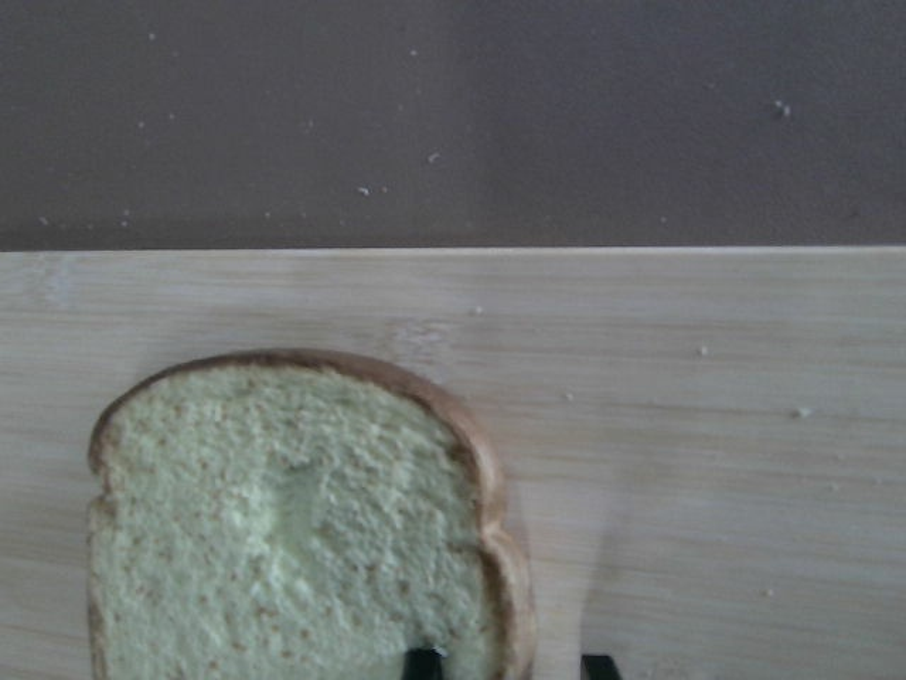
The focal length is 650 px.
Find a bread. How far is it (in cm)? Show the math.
Location: (293, 523)
Opposite edges: (89, 514), (501, 514)
Apparent span = 501 - 89 = 412 px
Actual span: about 10.6 cm
Distance from the camera = focal length * actual span / apparent span = 650 * 10.6 / 412 = 16.7 cm
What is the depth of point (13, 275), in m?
0.190
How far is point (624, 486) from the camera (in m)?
0.151
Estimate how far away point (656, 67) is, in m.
0.159
